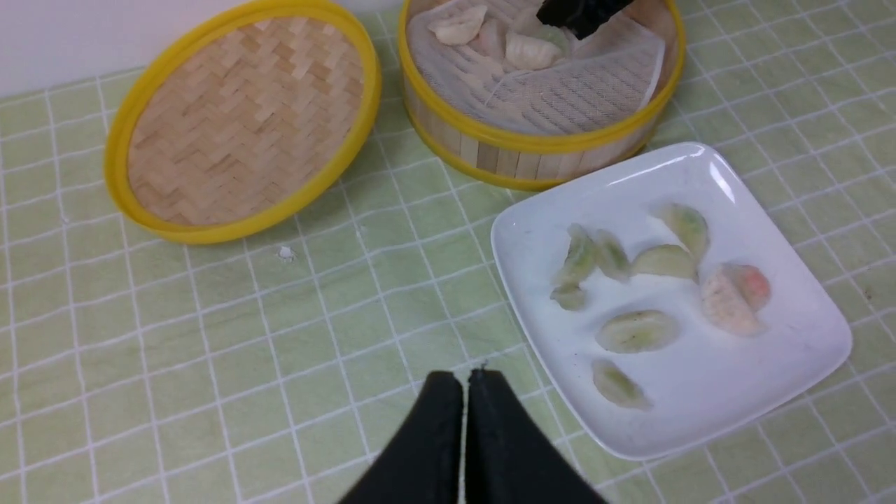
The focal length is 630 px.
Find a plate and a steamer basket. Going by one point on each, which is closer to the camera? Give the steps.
Plate: at (719, 376), depth ≈ 49.7 cm
Steamer basket: at (241, 130), depth ≈ 58.5 cm
Depths: 49.7 < 58.5
Answer: plate
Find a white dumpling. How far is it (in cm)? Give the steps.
Pixel: (639, 331)
Opposite edges: (635, 312), (640, 351)
Size in pixels = √((640 − 635)² + (351 − 312)²) = 39 px
Actual size ≈ 3.1 cm
Distance = focal length × actual size ÷ size in pixels = 630 × 3.1 ÷ 39 = 50.1 cm
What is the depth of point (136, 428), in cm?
47.9
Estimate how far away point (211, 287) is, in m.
0.531
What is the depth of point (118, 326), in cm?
51.5
